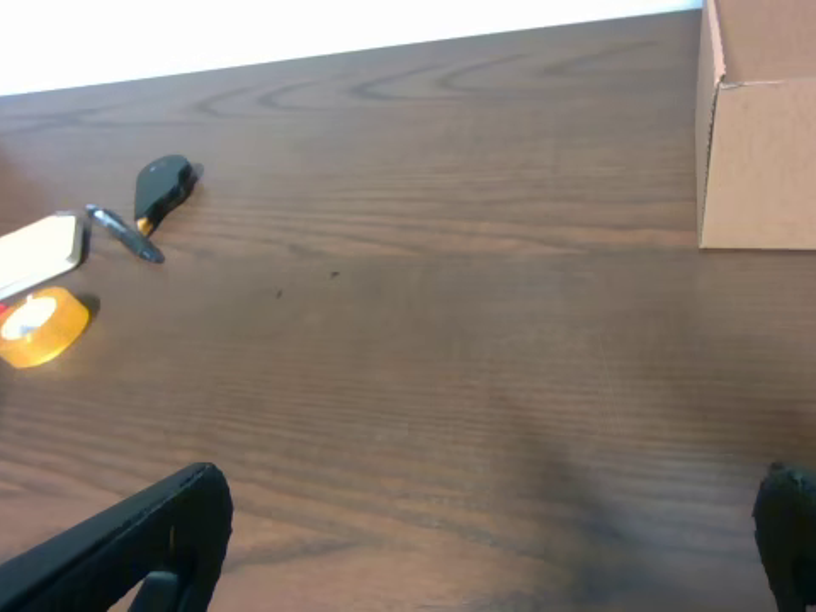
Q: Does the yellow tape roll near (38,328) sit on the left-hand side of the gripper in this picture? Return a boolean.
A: True
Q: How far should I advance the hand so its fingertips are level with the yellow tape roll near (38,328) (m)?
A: Approx. 0.239 metres.
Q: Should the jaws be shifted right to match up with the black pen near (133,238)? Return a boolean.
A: False
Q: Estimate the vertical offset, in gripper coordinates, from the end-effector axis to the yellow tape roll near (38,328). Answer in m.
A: Move the gripper 0.089 metres down.
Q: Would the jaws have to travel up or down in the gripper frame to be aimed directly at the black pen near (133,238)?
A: Go down.
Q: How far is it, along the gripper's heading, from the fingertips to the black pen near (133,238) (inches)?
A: 13.2 inches more.
